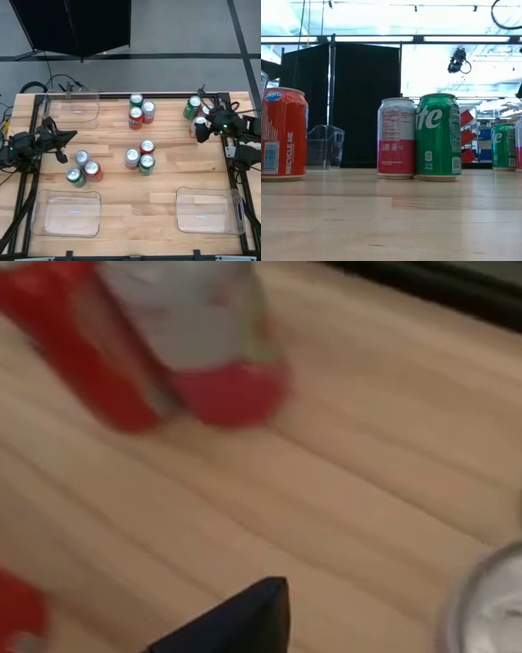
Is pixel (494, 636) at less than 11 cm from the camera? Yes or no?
No.
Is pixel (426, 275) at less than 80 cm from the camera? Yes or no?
Yes.
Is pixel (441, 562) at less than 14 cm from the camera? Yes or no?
No.
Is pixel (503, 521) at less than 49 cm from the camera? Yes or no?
Yes.
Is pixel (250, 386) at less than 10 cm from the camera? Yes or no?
No.
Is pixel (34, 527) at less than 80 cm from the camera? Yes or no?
Yes.
